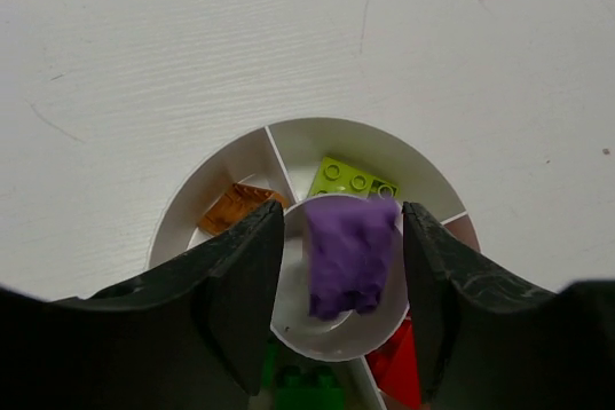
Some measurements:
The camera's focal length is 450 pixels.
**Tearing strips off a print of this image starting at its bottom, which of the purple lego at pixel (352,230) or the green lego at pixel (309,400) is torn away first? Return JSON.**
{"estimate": "the green lego"}

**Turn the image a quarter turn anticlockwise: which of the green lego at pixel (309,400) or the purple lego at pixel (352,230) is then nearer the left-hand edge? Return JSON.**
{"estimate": "the purple lego"}

